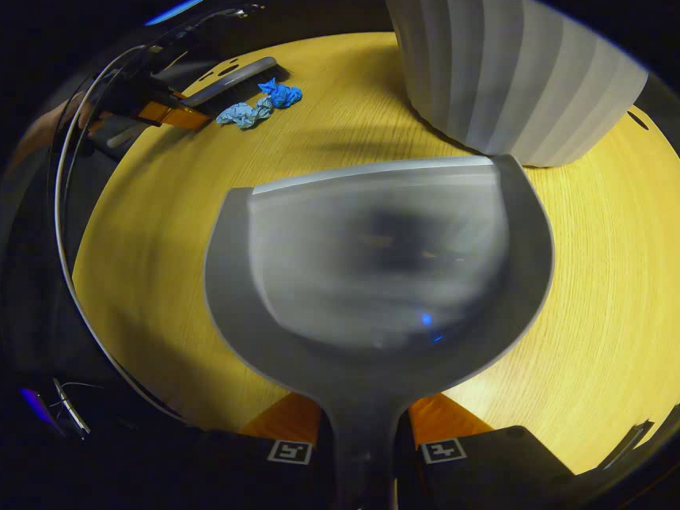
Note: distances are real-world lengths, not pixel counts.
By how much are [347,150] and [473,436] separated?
21.6 cm

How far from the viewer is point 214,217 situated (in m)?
0.209

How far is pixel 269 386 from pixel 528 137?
0.853 feet

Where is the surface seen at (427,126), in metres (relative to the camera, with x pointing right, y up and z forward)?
(0.070, 0.124, 0.179)

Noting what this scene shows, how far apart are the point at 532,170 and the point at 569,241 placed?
67 mm

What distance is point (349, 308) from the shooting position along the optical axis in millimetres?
142

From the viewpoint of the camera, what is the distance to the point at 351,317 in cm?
14.0

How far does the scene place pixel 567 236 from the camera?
4.67 inches

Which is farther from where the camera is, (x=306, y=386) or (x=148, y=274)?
(x=148, y=274)

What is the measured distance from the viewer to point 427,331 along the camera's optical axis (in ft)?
0.413

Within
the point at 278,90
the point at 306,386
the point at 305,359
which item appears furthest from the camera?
the point at 278,90

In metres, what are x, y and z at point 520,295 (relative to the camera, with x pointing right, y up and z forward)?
(0.089, -0.022, 0.102)

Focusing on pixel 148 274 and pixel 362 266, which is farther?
pixel 148 274

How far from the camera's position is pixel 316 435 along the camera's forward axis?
0.235 ft

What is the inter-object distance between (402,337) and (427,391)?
4.1cm

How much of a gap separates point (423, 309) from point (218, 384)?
17.2 cm

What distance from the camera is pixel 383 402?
92 mm

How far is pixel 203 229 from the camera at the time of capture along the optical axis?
0.208 metres

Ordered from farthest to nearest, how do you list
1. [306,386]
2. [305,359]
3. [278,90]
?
[278,90] > [305,359] > [306,386]

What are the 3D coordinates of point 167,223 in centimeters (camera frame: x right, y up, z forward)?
(-18.7, 4.1, 22.7)

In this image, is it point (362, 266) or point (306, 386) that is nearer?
point (306, 386)

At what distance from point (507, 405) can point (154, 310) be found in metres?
0.310

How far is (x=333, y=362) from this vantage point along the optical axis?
0.417 ft
